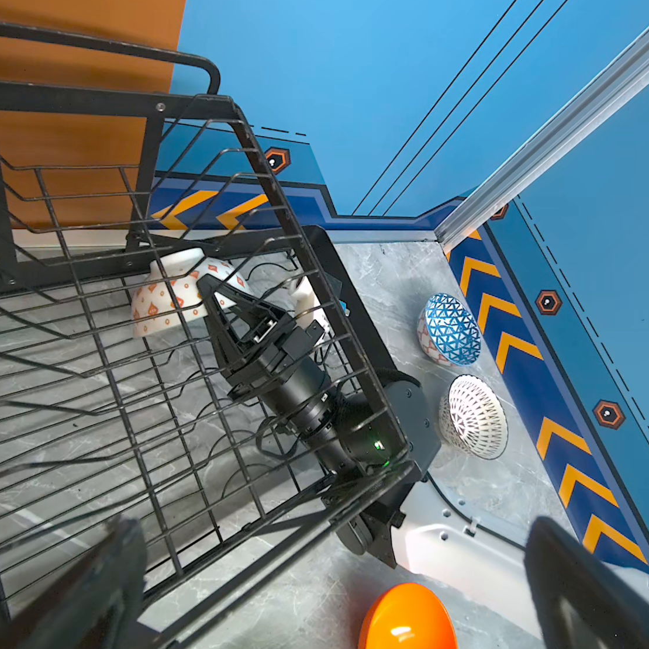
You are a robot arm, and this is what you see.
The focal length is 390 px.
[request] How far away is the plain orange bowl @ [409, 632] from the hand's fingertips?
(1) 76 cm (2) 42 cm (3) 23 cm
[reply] (2) 42 cm
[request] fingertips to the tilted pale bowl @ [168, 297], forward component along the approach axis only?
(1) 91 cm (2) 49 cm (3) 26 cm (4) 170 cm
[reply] (3) 26 cm
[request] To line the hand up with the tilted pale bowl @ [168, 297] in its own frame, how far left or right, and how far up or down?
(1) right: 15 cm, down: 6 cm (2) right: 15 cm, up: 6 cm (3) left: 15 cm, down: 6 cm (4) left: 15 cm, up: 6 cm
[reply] (3) left: 15 cm, down: 6 cm
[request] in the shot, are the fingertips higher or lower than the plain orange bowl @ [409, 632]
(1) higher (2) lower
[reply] (1) higher
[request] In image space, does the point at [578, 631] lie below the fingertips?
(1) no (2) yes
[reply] (2) yes
